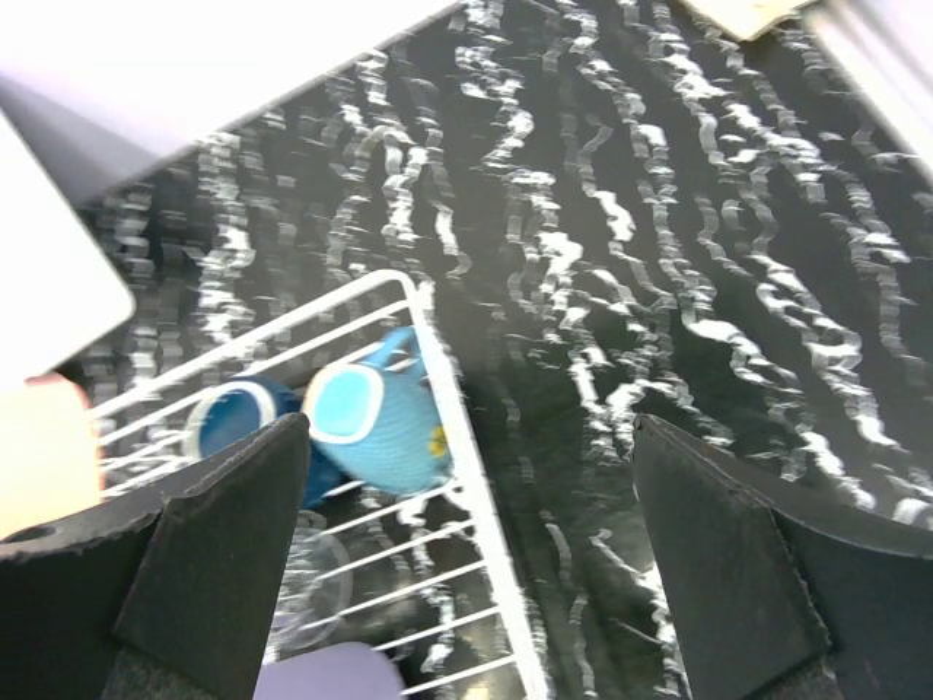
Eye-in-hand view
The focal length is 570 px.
Question: Scanning the gripper right-to-left across the camera view, does it line up with the light teal cup before or after crossing where it is now?
(A) after
(B) before
Answer: A

Question: Would a small rightward shift of the gripper, as seen by the wrist camera, take it away from or toward the light teal cup?
(A) away from
(B) toward
Answer: A

